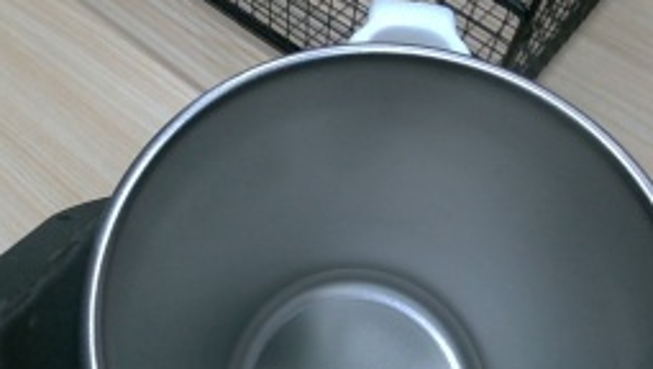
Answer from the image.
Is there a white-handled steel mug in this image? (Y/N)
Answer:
Y
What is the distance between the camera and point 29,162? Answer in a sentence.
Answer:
Point 29,162 is at a depth of 264 millimeters.
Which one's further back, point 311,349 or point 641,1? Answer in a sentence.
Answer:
Of point 311,349 and point 641,1, the one with the larger depth is point 641,1.
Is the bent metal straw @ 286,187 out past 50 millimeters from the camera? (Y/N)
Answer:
No bent metal straw in view, so I can't say.
